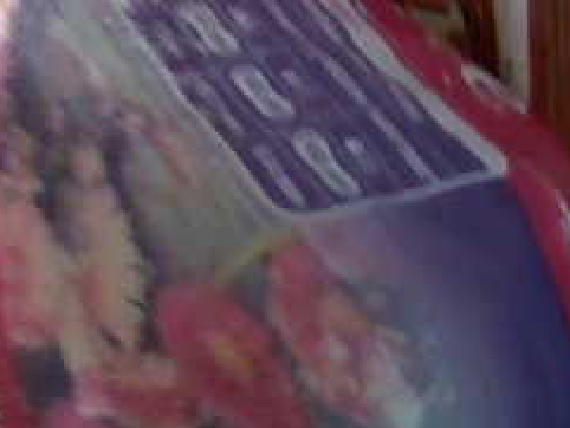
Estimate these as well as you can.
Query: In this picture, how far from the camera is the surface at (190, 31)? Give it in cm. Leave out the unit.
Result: 7.5
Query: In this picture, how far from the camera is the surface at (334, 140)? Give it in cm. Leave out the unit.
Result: 6.9
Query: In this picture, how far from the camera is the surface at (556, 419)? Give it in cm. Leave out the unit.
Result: 6.3
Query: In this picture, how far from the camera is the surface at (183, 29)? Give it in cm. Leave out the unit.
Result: 7.4
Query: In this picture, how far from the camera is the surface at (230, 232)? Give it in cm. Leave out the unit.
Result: 6.3
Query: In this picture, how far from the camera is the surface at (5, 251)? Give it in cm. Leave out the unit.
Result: 7.2
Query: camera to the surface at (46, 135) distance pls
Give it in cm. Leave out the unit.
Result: 7.3
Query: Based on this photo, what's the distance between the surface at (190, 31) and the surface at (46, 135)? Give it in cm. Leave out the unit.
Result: 1.7
